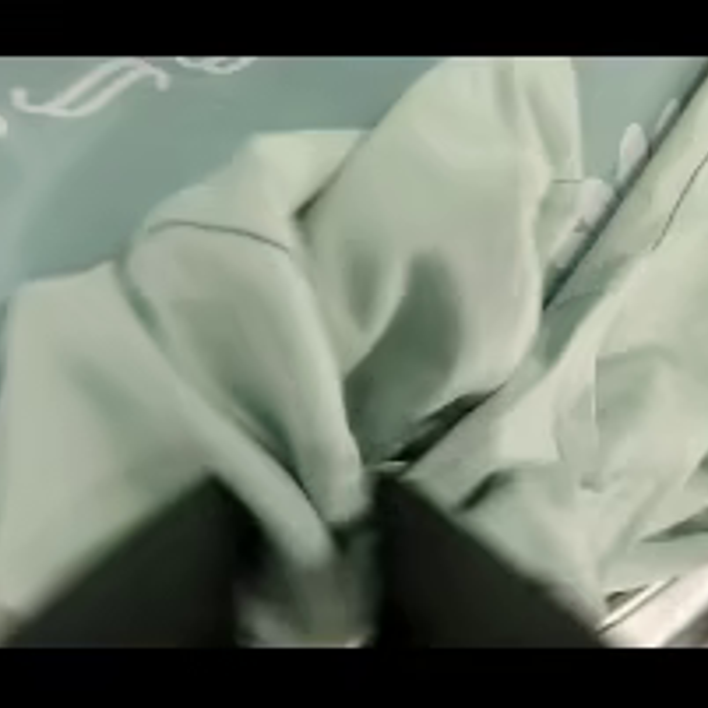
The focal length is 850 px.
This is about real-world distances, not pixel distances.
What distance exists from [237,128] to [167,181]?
2.1cm

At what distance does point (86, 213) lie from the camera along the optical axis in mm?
185

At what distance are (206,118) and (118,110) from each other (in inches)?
0.85

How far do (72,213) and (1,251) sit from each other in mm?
17

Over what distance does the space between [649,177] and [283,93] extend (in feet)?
0.486

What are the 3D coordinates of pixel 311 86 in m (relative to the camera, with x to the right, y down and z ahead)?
(-0.010, -0.066, 0.207)

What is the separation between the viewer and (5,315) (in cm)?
18.2

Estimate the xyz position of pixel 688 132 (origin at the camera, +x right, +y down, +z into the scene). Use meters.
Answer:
(0.114, -0.076, 0.295)

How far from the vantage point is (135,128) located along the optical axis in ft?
0.605

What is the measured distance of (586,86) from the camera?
0.859 ft

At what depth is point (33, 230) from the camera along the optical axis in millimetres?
180

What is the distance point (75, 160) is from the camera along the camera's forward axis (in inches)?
7.04

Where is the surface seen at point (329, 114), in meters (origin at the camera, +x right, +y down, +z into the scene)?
(-0.006, -0.060, 0.214)

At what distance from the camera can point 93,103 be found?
176 millimetres

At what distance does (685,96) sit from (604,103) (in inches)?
1.65

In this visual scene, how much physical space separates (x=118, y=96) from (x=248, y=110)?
0.107 ft

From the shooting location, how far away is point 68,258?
0.187m

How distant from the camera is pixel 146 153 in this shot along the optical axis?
0.618ft
